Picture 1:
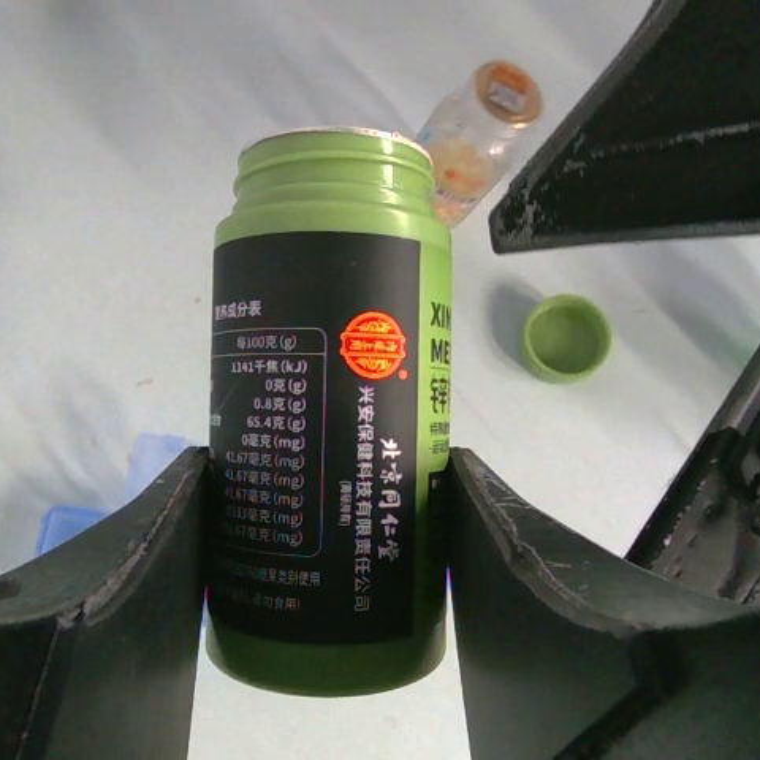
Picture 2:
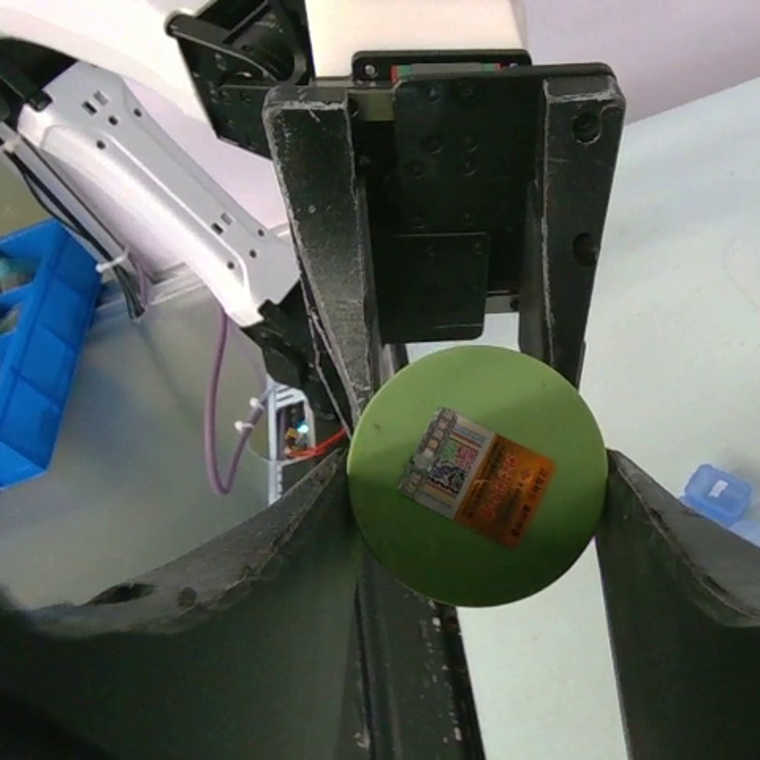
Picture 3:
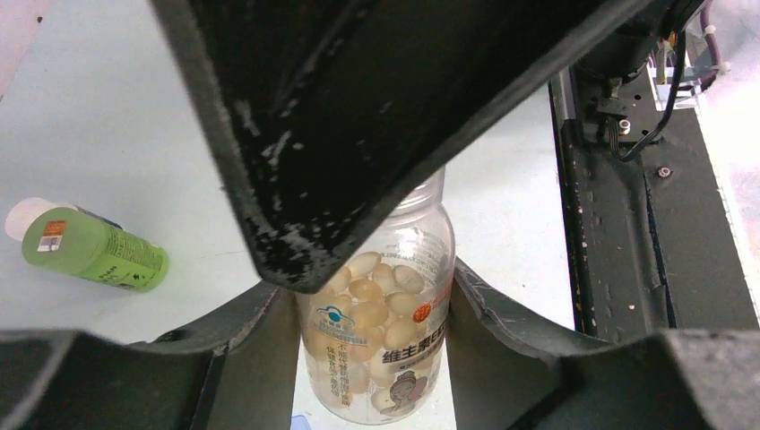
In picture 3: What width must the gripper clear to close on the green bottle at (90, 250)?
It measures about 5 cm.
